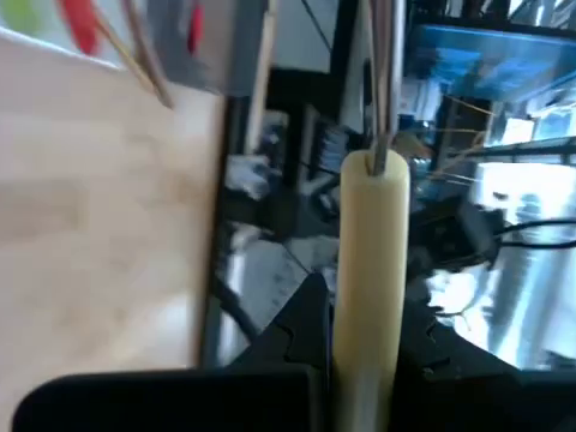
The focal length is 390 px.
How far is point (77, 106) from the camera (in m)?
0.324
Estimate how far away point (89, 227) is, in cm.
36.5
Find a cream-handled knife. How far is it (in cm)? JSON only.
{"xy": [371, 276], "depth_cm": 6.4}
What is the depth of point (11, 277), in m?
0.294
